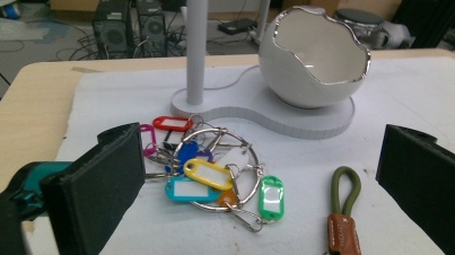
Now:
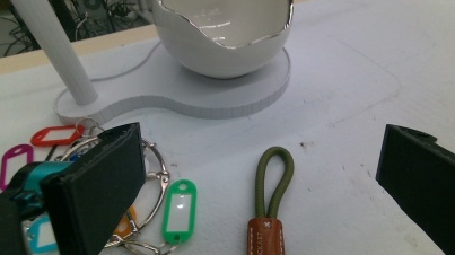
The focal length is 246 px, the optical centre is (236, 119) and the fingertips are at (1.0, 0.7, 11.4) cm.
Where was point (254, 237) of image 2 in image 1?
[335, 227]
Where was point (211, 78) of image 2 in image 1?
[291, 105]
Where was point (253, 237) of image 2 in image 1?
[334, 227]
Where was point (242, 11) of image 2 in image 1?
[323, 59]
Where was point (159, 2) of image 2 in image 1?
[273, 40]
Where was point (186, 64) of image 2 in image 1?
[276, 90]
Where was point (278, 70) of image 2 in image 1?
[343, 110]
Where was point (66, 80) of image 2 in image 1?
[189, 82]
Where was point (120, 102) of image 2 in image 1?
[221, 108]
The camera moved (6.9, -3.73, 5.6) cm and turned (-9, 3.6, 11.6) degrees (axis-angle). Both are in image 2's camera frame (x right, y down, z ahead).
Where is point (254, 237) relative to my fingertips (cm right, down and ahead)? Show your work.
Same point in image 1: (335, 227)
Lens distortion: small
Corrected for the turn = (335, 227) rotated by (9, -3.6, -11.6) degrees = (328, 163)
Parallax in x = 328 − 254 = 74 px
Pixels from centre = 328 − 236 = 92 px
Depth = (focal length × move right − pixels from centre × move ahead) ÷ parallax = (246 × 6.9 − 92 × 5.6) ÷ 74 = (1697.4 − 515.2) ÷ 74 = 1182.2 ÷ 74 = 16.0 cm
Right of the camera = (x − centre x) × depth ÷ focal length = (254 − 236) × 16.0 ÷ 246 = 1.2 cm
Down from the camera = (y − centre y) × depth ÷ focal length = (237 − 119) × 16.0 ÷ 246 = 7.7 cm
From the fingertips = (right, down, depth) − fingertips = (1.2, 7.7, 16.0) − (1.0, 0.7, 11.4) = (0.2, 7.0, 4.6) cm
Between the fingers? no
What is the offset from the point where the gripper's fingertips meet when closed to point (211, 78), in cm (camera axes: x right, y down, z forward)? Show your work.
Same point in image 1: (291, 105)
Lens distortion: small
Corrected for the turn = (291, 105) rotated by (9, -3.6, -11.6) degrees = (268, 57)
Parallax in x = 268 − 211 = 57 px
Pixels from centre = 268 − 236 = 32 px
Depth = (focal length × move right − pixels from centre × move ahead) ÷ parallax = (246 × 6.9 − 32 × 5.6) ÷ 57 = (1697.4 − 179.2) ÷ 57 = 1518.2 ÷ 57 = 26.6 cm
Right of the camera = (x − centre x) × depth ÷ focal length = (211 − 236) × 26.6 ÷ 246 = -2.7 cm
Down from the camera = (y − centre y) × depth ÷ focal length = (78 − 119) × 26.6 ÷ 246 = -4.4 cm
From the fingertips = (right, down, depth) − fingertips = (-2.7, -4.4, 26.6) − (1.0, 0.7, 11.4) = (-3.7, -5.1, 15.2) cm
Between the fingers? no
